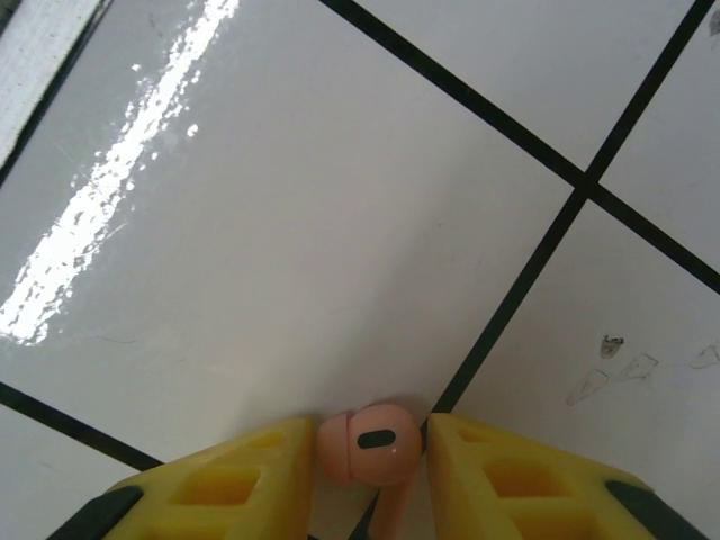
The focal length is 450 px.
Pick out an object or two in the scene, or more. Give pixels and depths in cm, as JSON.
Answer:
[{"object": "pale pink earbud", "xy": [370, 441], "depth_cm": 8.7}]

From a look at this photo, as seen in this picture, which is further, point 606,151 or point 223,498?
point 606,151

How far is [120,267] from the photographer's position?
0.285 ft

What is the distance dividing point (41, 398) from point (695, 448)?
14.9cm

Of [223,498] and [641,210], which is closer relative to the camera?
[223,498]

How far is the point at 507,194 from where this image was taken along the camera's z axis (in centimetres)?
9.5

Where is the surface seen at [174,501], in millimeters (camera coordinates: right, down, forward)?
(-26, 32, 62)

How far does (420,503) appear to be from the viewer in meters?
0.10

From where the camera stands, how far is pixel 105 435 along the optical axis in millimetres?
90

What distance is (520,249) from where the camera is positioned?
0.10 m

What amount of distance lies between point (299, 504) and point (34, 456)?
5.7 cm

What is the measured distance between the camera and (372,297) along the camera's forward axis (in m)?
0.09

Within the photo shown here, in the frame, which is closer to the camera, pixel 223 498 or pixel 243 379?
pixel 223 498

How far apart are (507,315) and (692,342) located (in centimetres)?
4.7

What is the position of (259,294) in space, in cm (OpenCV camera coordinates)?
(-2.0, 0.4, 9.1)

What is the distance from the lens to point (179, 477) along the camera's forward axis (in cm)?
6.7

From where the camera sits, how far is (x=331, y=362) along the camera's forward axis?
94 mm

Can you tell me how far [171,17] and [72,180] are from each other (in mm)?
36
